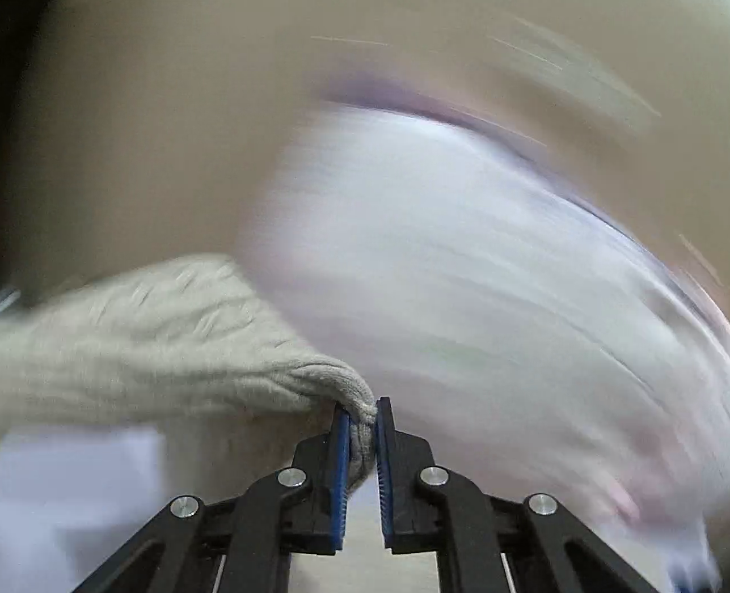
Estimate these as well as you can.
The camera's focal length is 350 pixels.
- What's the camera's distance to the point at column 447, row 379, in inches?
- About 9.7 in
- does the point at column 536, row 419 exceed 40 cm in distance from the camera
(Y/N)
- N
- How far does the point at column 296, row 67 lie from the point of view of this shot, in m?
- About 0.340 m
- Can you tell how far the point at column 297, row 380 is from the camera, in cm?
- About 11.3 cm
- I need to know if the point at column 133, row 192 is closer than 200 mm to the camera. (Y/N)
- N
